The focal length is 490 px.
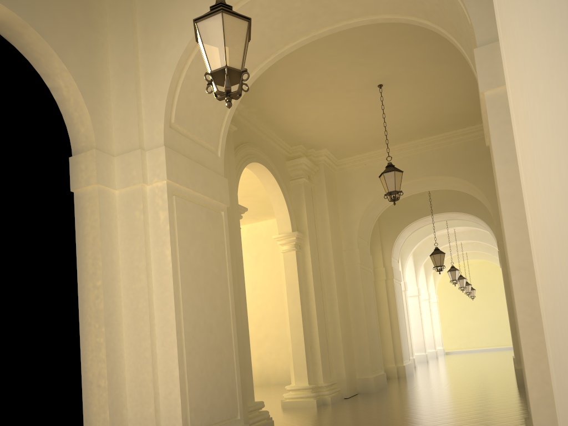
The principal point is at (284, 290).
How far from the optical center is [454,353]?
32753mm

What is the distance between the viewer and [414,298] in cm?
2618

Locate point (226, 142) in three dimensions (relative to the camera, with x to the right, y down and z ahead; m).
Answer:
(-1.07, -2.75, 9.03)

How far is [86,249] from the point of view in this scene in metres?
5.82

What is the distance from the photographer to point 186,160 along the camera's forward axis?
6.28 meters

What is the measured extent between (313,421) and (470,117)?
8245mm

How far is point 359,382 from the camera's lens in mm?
13316

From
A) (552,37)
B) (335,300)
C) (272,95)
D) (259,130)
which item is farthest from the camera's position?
(335,300)

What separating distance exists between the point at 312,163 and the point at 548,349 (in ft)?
39.4

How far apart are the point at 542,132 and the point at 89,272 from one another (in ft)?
18.7

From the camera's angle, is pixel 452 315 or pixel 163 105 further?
pixel 452 315

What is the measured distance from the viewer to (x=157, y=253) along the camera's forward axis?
587 cm

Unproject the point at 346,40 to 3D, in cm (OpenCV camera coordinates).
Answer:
(108, -432, 839)

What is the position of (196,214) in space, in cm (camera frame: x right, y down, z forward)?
(-115, -100, 641)

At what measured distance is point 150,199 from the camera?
19.6ft

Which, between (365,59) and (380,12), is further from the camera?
(365,59)

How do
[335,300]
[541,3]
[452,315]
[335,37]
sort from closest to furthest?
1. [541,3]
2. [335,37]
3. [335,300]
4. [452,315]

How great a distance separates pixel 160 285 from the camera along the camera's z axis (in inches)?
229

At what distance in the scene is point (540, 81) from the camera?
0.72m

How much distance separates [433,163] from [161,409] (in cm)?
1024

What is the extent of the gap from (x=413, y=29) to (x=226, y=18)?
587 cm

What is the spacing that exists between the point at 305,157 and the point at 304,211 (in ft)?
4.48

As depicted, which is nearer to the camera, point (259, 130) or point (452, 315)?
point (259, 130)
